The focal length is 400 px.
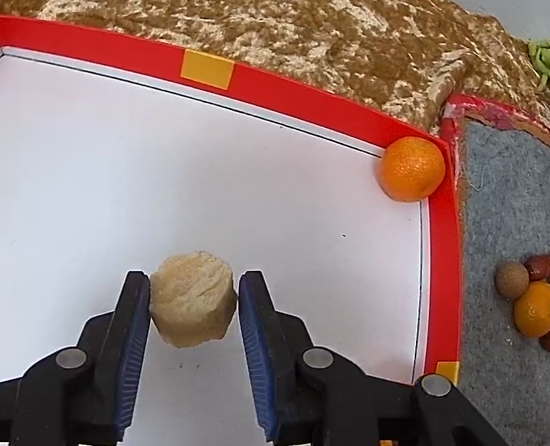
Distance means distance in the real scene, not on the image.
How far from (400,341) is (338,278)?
4.5 centimetres

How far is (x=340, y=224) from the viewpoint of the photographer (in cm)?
19.1

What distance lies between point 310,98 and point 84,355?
157 mm

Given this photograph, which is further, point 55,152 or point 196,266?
point 55,152

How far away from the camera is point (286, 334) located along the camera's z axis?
0.096 meters

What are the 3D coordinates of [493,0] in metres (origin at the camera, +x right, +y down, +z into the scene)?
(0.224, -0.200, 0.297)

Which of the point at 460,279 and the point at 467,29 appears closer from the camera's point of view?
the point at 460,279

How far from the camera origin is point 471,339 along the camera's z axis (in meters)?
0.190

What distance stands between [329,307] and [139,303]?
0.096 meters

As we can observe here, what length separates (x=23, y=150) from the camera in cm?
15.4

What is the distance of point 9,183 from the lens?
5.76 inches

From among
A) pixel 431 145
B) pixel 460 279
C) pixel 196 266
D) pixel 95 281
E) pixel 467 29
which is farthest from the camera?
pixel 467 29

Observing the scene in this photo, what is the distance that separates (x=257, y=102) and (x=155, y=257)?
94mm

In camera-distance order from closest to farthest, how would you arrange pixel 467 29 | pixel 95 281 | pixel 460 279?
1. pixel 95 281
2. pixel 460 279
3. pixel 467 29

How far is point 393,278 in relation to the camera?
0.621 ft

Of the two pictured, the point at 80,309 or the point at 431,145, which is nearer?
the point at 80,309

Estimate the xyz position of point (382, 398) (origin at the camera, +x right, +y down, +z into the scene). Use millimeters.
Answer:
(24, 37, 77)

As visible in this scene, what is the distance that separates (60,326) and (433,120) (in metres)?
0.226

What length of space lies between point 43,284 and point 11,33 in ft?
0.446

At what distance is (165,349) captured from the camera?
0.143 metres

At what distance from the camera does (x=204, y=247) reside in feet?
0.541

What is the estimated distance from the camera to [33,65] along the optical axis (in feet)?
0.561

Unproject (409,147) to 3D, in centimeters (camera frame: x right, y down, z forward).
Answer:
(6.8, -3.5, 18.7)
